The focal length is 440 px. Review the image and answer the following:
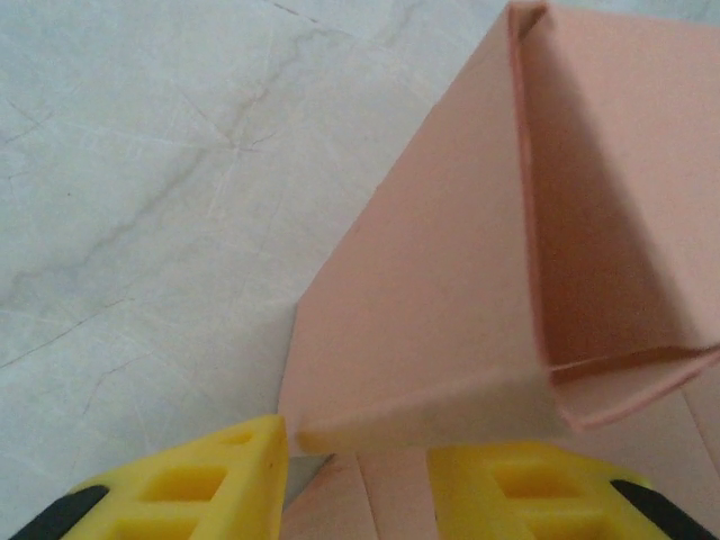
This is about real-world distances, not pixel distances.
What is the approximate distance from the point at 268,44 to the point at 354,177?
0.060 meters

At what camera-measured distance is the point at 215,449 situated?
0.074 metres

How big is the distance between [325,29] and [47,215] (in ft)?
0.402

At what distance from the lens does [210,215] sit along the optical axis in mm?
133

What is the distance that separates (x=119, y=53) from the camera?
0.140m

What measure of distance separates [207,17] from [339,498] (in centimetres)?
16.5

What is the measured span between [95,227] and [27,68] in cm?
5.4

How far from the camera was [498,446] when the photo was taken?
0.074m

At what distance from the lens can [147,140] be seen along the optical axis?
134mm

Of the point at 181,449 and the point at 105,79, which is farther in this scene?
the point at 105,79

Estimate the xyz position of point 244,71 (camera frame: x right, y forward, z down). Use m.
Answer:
(-0.038, 0.155, -0.070)

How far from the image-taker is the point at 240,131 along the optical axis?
0.479 ft

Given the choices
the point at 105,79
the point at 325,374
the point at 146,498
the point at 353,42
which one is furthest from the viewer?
the point at 353,42

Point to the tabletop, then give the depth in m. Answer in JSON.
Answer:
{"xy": [146, 203], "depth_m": 0.127}

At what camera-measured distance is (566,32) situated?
45mm

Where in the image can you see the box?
(450,315)

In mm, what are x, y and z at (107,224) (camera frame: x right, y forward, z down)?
(-68, 121, -13)

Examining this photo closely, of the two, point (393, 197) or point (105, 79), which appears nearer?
point (393, 197)

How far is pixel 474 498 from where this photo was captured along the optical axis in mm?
62
